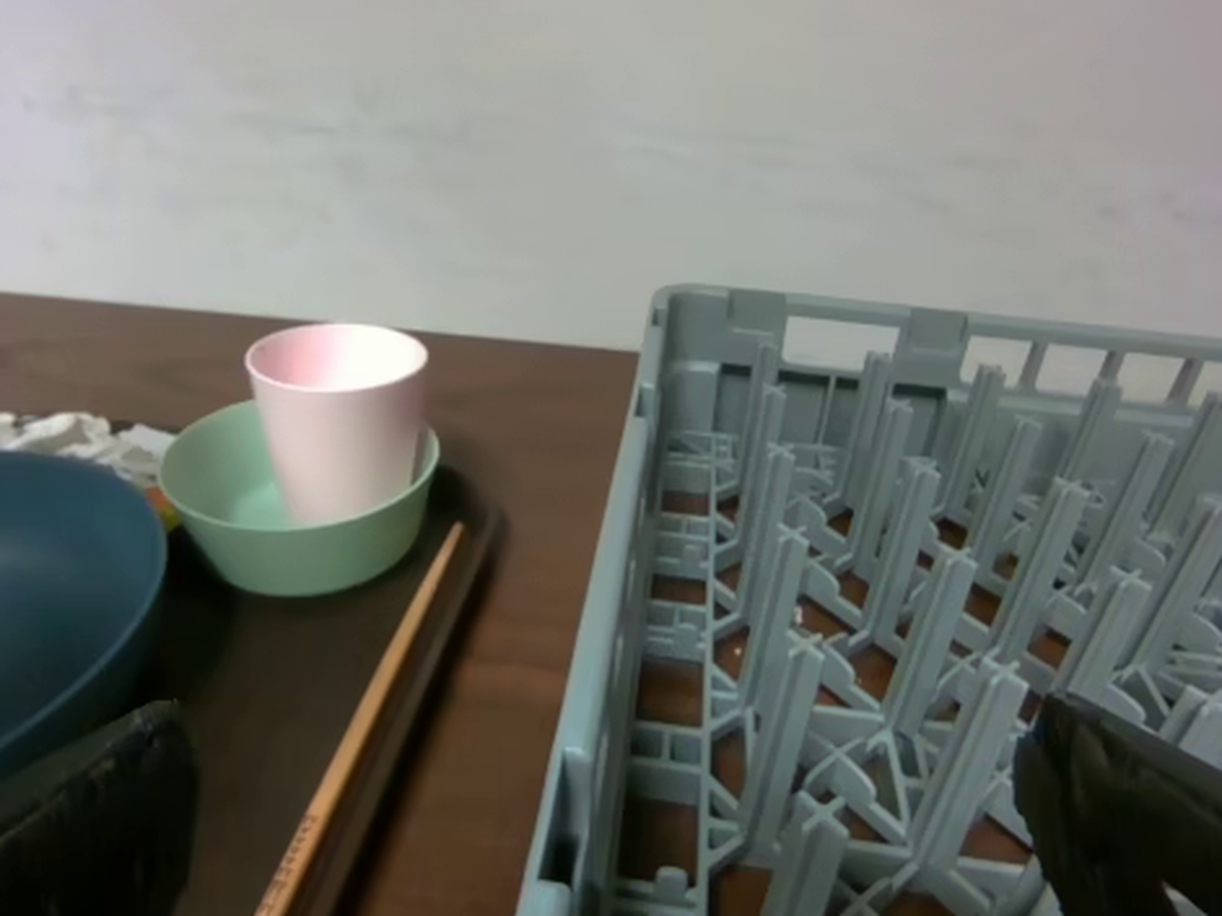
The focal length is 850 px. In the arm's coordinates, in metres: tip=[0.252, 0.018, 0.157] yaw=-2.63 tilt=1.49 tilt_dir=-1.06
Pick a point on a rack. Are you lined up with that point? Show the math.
Rack: at (943, 598)
Spot straight below the gripper: below the image
Gap right in the image: about 0.111 m
Gap up in the image: about 0.147 m
Image right, in the arm's axes = (cos(yaw), sin(yaw)) = (cos(-2.63), sin(-2.63)) = (-0.872, -0.490)
Image up, in the arm's axes = (-sin(yaw), cos(yaw)) = (0.490, -0.872)
Move = gap right * image right + gap up * image up = 0.111 * (-0.872, -0.490) + 0.147 * (0.490, -0.872) = (-0.025, -0.183) m
Goal = tip + move = (0.252, 0.018) + (-0.025, -0.183) = (0.227, -0.165) m
Distance to move = sqrt((-0.025)^2 + (-0.183)^2) = 0.185 m
Lined up (within 0.02 m)? 0.185 >= 0.02, so no
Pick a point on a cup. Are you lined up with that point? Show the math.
Cup: at (335, 413)
Spot straight below the gripper: below the image
Gap right in the image: about -0.103 m
Gap up in the image: about 0.237 m
Image right, in the arm's axes = (cos(yaw), sin(yaw)) = (cos(-2.63), sin(-2.63)) = (-0.872, -0.490)
Image up, in the arm's axes = (-sin(yaw), cos(yaw)) = (0.490, -0.872)
Move = gap right * image right + gap up * image up = -0.103 * (-0.872, -0.490) + 0.237 * (0.490, -0.872) = (0.206, -0.156) m
Goal = tip + move = (0.252, 0.018) + (0.206, -0.156) = (0.458, -0.138) m
Distance to move = sqrt(0.206^2 + (-0.156)^2) = 0.258 m
Lined up (within 0.02 m)? 0.258 >= 0.02, so no
